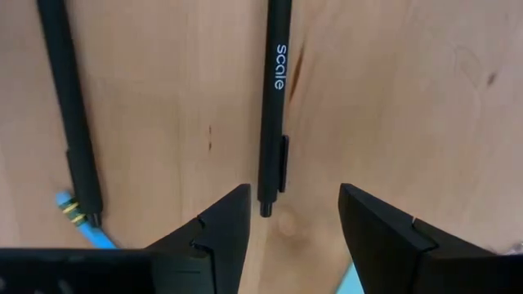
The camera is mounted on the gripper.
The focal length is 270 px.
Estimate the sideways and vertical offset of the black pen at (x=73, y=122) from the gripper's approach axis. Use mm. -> 100 mm to the left / 26 mm up.
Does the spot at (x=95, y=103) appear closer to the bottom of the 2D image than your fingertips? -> No.
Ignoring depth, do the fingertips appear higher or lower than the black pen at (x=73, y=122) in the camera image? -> Lower.
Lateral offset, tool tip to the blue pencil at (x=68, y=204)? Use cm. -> 11.4 cm to the left.
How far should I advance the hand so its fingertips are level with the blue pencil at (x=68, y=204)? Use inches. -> Roughly 0.9 in.
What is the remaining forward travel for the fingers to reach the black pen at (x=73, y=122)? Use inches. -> Roughly 0.9 in.
